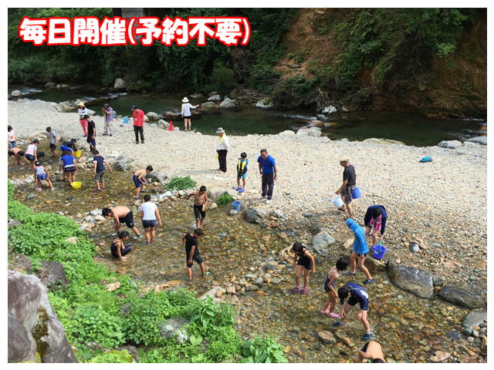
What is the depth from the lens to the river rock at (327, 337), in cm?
832.8
